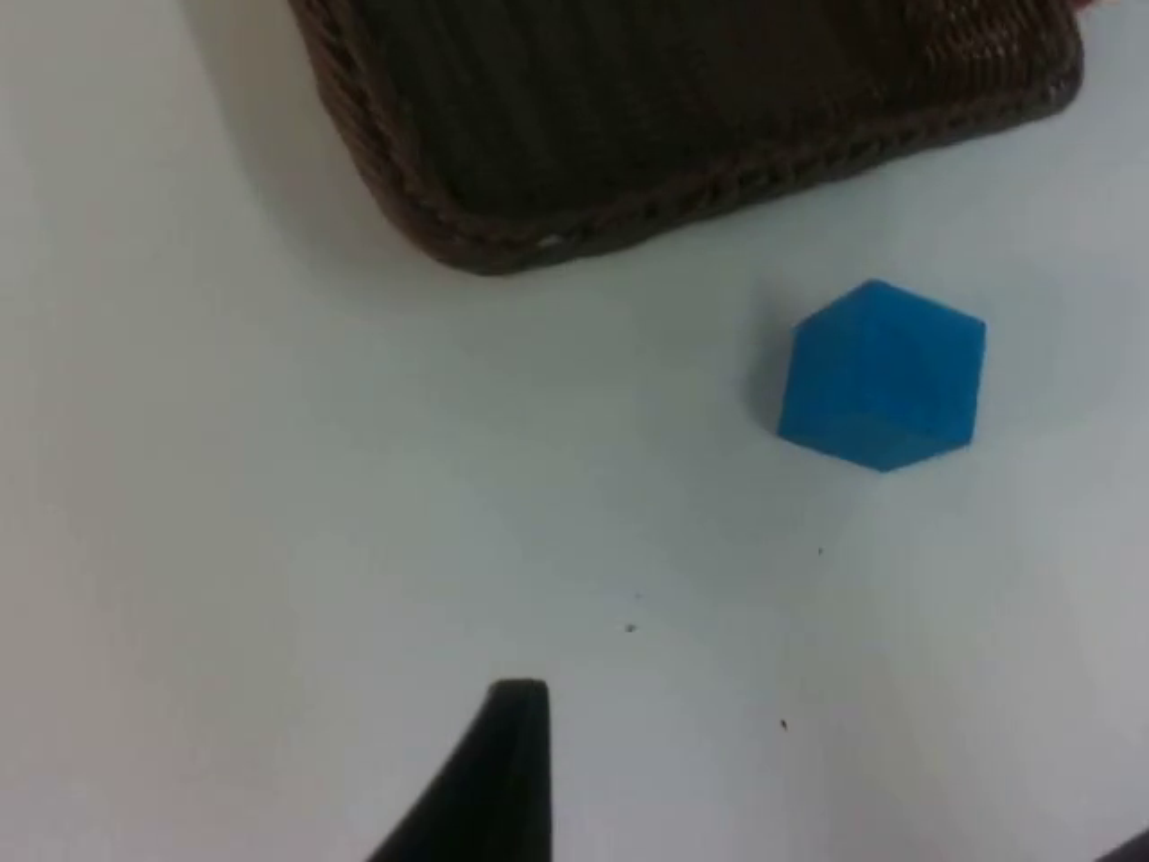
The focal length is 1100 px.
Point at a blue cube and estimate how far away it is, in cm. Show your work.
Position in the image: (884, 385)
Edges: (792, 361), (976, 393)
Apparent span = sqrt((976 - 792)**2 + (393 - 361)**2) = 187 px
Actual span ~ 6.6 cm
Depth = focal length * actual span / apparent span = 1100 * 6.6 / 187 = 38.8 cm
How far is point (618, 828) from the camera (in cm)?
35.8
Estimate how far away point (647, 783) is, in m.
0.36
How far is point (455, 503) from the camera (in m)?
0.37
